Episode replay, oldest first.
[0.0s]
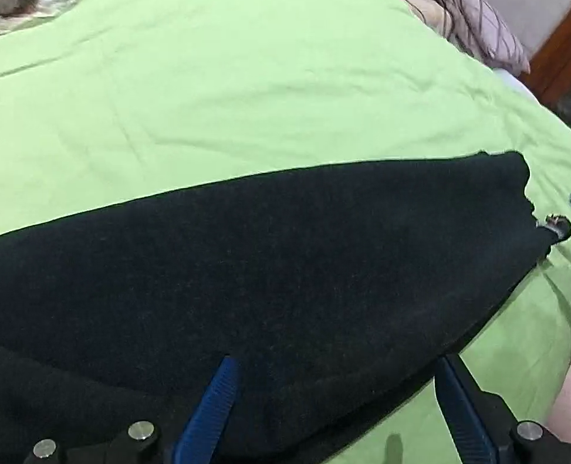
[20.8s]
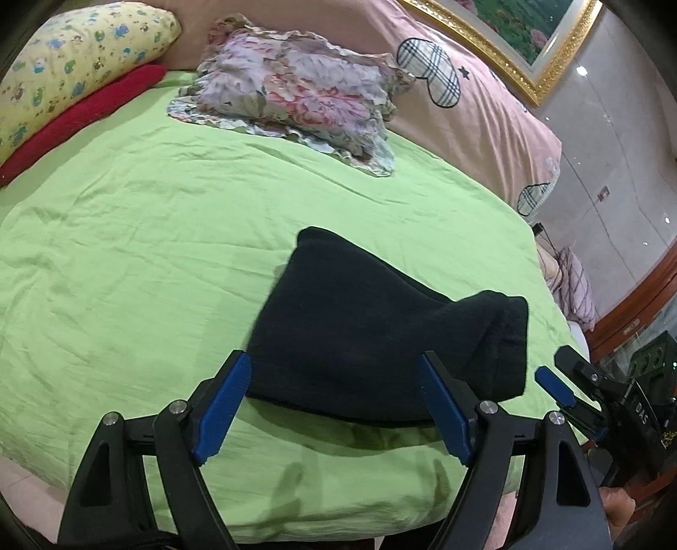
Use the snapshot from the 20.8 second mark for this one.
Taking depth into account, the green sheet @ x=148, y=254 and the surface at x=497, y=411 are 27 centimeters apart.
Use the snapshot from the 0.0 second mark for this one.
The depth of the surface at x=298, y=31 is 34 centimeters.
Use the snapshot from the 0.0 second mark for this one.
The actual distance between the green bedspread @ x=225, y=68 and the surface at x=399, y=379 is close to 26 centimeters.
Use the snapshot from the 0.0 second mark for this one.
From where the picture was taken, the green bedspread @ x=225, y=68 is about 27 centimeters away.
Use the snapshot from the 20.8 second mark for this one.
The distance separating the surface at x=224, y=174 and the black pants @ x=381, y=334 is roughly 28 centimeters.
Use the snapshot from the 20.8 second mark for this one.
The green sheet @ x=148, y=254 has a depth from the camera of 20 centimeters.
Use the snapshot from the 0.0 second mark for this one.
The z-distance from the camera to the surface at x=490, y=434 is 6 centimeters.
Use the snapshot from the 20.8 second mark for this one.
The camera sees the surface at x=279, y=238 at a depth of 29 centimeters.
